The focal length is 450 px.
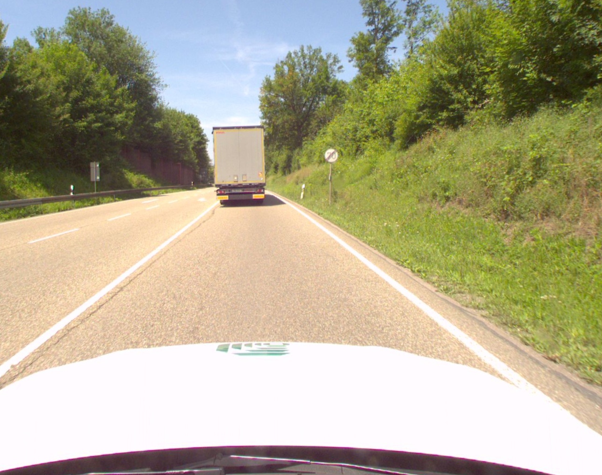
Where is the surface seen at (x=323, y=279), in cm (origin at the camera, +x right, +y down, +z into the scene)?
(29, 59, 687)

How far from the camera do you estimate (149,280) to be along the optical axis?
22.2 feet

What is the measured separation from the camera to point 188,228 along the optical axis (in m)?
13.5

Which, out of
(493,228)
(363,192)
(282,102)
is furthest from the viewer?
(282,102)

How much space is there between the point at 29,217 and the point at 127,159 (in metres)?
33.6

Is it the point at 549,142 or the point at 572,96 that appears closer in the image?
the point at 549,142

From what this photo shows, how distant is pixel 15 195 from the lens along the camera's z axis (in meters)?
22.0

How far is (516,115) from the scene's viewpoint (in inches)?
464

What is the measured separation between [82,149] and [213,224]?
24436 millimetres

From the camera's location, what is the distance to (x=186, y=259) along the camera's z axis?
8.30 metres

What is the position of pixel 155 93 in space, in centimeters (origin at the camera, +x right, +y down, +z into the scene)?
(-2099, -2038, 6058)

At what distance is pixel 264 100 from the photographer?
62.9 metres

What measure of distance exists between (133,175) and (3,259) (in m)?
40.0

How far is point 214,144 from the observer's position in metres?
21.1

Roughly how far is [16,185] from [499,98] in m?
23.4

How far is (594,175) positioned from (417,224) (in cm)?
386

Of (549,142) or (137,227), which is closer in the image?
(549,142)

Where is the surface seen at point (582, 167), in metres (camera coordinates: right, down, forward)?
(4.62, -1.20, 8.07)

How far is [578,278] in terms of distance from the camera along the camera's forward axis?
6291 millimetres

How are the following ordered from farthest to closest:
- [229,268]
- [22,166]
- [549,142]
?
[22,166] → [549,142] → [229,268]

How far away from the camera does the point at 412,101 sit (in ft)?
60.0

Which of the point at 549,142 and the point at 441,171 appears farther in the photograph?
the point at 441,171

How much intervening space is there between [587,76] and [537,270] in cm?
621
